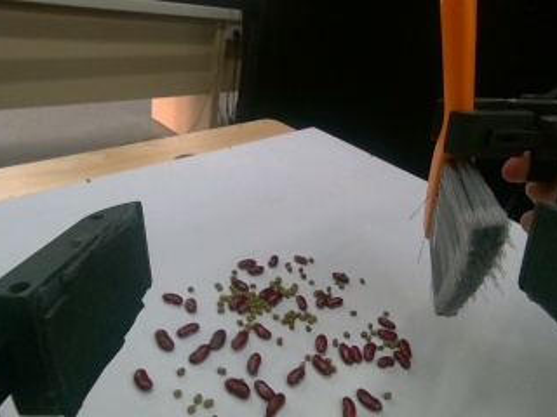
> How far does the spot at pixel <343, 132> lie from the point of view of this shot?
Close to 121.7 centimeters.
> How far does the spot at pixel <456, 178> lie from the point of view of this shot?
Close to 19.2 centimeters.
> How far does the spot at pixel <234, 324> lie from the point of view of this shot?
Close to 28.1 centimeters.
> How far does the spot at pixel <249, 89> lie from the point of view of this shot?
Close to 154.8 centimeters.
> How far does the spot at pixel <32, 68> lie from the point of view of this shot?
Close to 130.5 centimeters.
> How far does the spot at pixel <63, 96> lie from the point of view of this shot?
Close to 141.0 centimeters.
